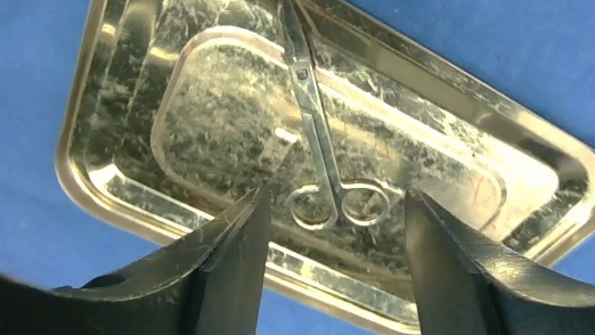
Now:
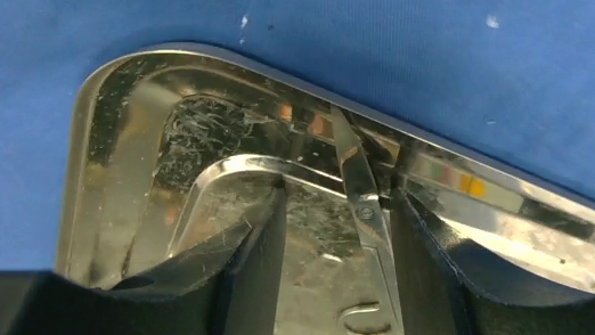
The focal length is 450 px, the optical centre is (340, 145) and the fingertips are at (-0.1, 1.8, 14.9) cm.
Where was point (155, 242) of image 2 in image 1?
[146, 108]
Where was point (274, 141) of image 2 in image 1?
[243, 17]
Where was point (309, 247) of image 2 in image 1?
[267, 123]
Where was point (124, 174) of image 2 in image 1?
[129, 41]
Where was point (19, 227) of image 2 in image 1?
[41, 92]
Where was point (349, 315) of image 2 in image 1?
[295, 198]
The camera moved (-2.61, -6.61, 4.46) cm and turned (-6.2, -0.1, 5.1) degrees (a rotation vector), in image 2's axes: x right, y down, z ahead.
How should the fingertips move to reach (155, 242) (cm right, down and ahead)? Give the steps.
Same point in image 1: (146, 108)
Lens distortion: small
Corrected for the turn = (146, 108) rotated by (6.2, 0.1, -5.1) degrees = (140, 76)
Shift in y = 76 − 242 = -166 px
Pixels from centre = 76 − 145 = -69 px
Depth = (focal length × move down − pixels from centre × move ahead) ÷ shift = (450 × (-6.61) − (-69) × 4.46) ÷ (-166) = (-2974.5 − (-307.74)) ÷ (-166) = -2666.76 ÷ (-166) = 16.1 cm
Right of the camera = (x − centre x) × depth ÷ focal length = (155 − 340) × 16.1 ÷ 450 = -6.6 cm
Down from the camera = (y − centre y) × depth ÷ focal length = (242 − 145) × 16.1 ÷ 450 = 3.5 cm
Offset = (right, down, depth) − fingertips = (-6.6, 3.5, 16.1) − (-0.1, 1.8, 14.9) = (-6.5, 1.7, 1.2) cm
If I closed now, would that point be between the fingertips? no
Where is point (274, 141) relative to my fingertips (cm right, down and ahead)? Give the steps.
Same point in image 1: (243, 17)
Lens distortion: small
Corrected for the turn = (243, 17) rotated by (6.2, 0.1, -5.1) degrees = (227, -28)
Shift in y = -28 − 141 = -169 px
Pixels from centre = -28 − 145 = -173 px
Depth = (focal length × move down − pixels from centre × move ahead) ÷ shift = (450 × (-6.61) − (-173) × 4.46) ÷ (-169) = (-2974.5 − (-771.58)) ÷ (-169) = -2202.92 ÷ (-169) = 13.0 cm
Right of the camera = (x − centre x) × depth ÷ focal length = (274 − 340) × 13.0 ÷ 450 = -1.9 cm
Down from the camera = (y − centre y) × depth ÷ focal length = (141 − 145) × 13.0 ÷ 450 = -0.1 cm
Offset = (right, down, depth) − fingertips = (-1.9, -0.1, 13.0) − (-0.1, 1.8, 14.9) = (-1.8, -1.9, -1.9) cm
If I closed now, would that point be between the fingertips? no
